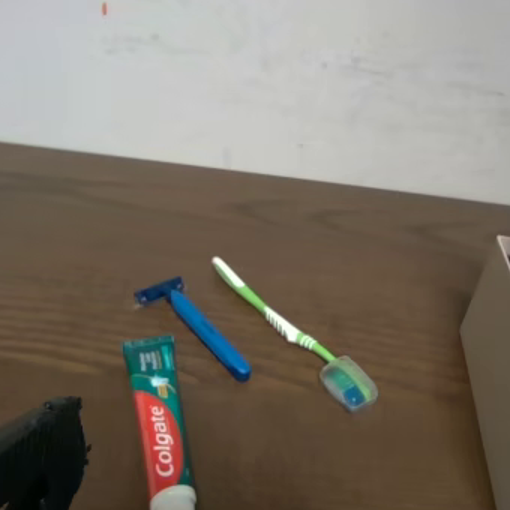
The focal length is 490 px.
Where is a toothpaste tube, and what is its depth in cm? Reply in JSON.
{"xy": [147, 353], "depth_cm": 31.9}
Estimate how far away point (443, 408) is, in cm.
32.9
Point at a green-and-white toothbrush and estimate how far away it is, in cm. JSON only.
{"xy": [344, 378], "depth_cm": 32.0}
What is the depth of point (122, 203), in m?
0.504
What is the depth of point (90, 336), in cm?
33.7
